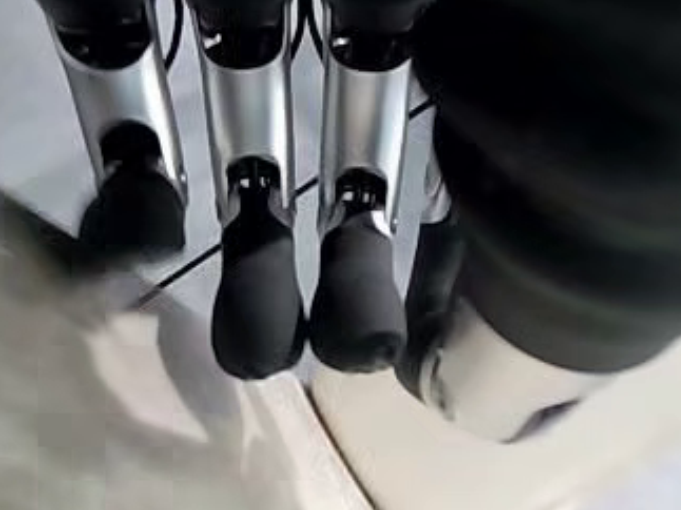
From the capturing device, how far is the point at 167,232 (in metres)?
0.135

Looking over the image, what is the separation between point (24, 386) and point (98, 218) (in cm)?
5.5

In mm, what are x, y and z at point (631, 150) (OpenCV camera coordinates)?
(26, -9, 61)

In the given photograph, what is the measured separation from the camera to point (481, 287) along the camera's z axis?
89mm

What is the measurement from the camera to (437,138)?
0.082m

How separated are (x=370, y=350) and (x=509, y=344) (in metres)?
0.040

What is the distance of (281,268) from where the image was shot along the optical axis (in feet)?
0.479

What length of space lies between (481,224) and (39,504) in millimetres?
60

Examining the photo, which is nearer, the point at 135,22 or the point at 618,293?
the point at 618,293

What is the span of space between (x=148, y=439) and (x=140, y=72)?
7.0 centimetres

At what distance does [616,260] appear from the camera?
0.072 m

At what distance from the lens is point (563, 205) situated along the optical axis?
69mm

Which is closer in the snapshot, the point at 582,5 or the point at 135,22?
the point at 582,5

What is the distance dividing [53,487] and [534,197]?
0.064 metres

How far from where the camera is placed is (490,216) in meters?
0.077

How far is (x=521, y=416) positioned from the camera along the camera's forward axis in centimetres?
11.0

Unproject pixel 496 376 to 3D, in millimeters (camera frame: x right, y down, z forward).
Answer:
(24, 19, 103)

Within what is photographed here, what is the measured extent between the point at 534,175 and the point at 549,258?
0.45 inches

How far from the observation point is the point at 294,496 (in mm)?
149

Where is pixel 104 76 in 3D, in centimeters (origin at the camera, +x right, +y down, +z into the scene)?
(-4.5, -3.3, 12.6)
